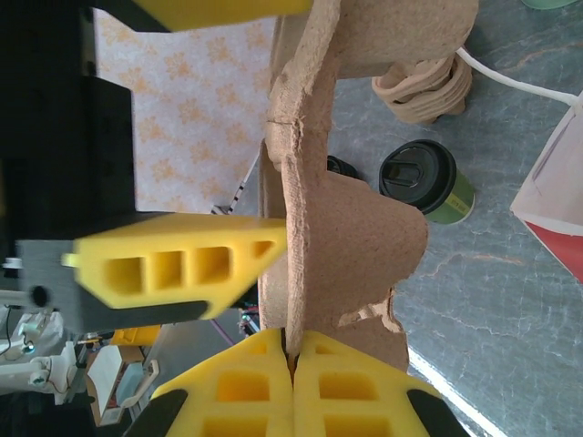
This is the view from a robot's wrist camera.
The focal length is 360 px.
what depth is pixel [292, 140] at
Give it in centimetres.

Around 8.4 cm.

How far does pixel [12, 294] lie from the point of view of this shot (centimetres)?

Around 9.8 cm.

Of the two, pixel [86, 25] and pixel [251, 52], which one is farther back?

Pixel [251, 52].

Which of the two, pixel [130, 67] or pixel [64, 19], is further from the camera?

Pixel [130, 67].

